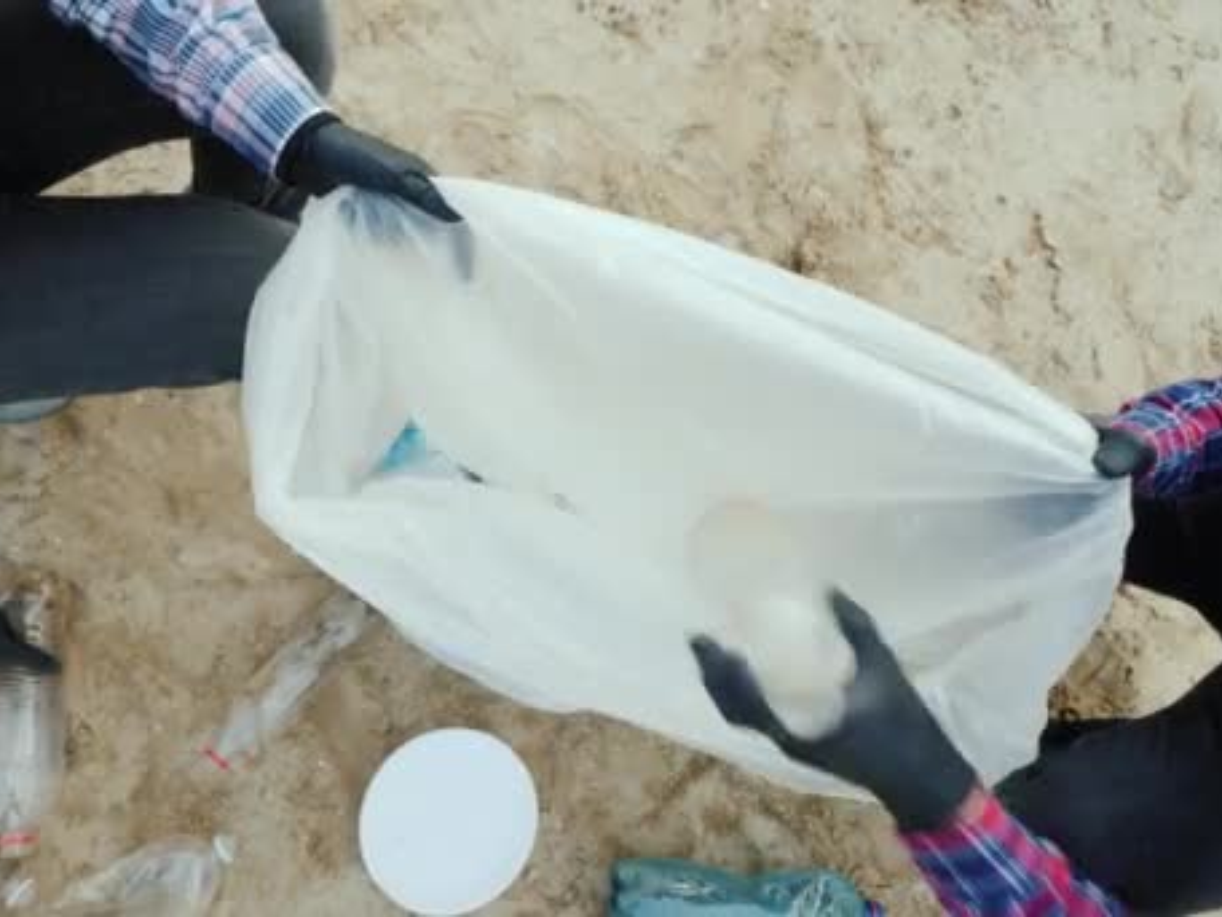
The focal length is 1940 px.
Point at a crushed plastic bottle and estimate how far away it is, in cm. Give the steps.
Pixel: (20, 741)
Endpoints: (9, 859), (33, 601)
Apparent size = √((33 - 9)² + (859 - 601)²) = 259 px
Actual size ≈ 21.8 cm
Depth = focal length · actual size / apparent size = 1940 · 21.8 / 259 = 163.3 cm
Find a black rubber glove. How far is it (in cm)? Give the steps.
Pixel: (866, 727)
Endpoints: (695, 639), (971, 789)
Apparent size = √((971 - 695)² + (789 - 639)²) = 314 px
Actual size ≈ 19.1 cm
Depth = focal length · actual size / apparent size = 1940 · 19.1 / 314 = 118.0 cm
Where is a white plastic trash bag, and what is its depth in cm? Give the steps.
Pixel: (647, 454)
Endpoints: (253, 357), (1113, 583)
Apparent size = √((1113 - 253)² + (583 - 357)²) = 889 px
Actual size ≈ 61.1 cm
Depth = focal length · actual size / apparent size = 1940 · 61.1 / 889 = 133.3 cm
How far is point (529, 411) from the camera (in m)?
1.382
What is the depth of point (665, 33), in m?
1.982
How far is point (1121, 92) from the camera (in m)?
2.067
